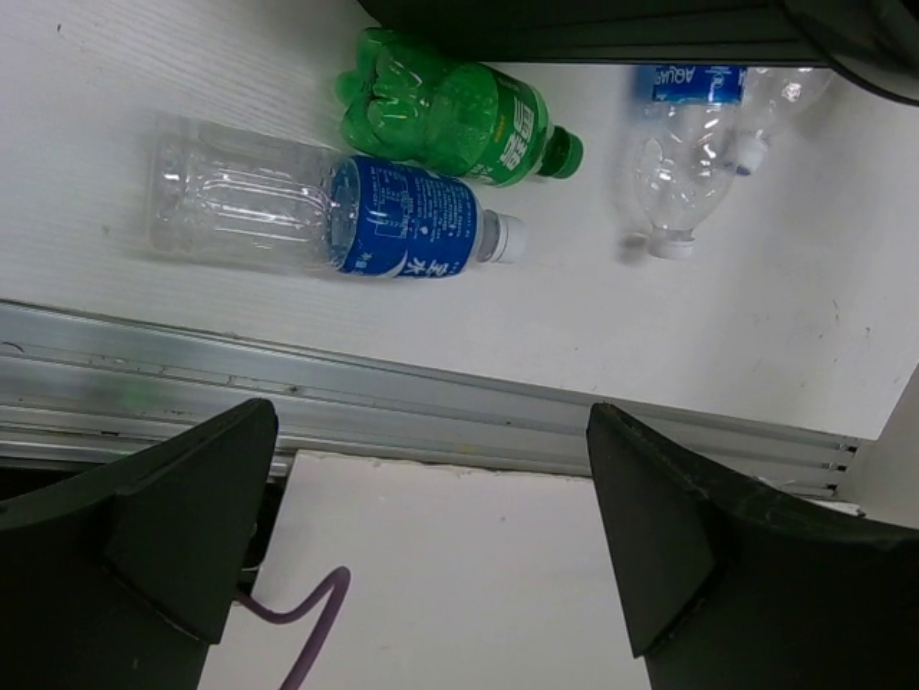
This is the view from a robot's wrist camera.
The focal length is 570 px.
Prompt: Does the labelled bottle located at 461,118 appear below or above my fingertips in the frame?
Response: above

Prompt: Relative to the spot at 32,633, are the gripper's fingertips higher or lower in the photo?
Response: higher

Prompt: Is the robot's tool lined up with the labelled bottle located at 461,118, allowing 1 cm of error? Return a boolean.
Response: false

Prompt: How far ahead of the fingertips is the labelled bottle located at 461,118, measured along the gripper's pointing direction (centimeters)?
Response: 19.4

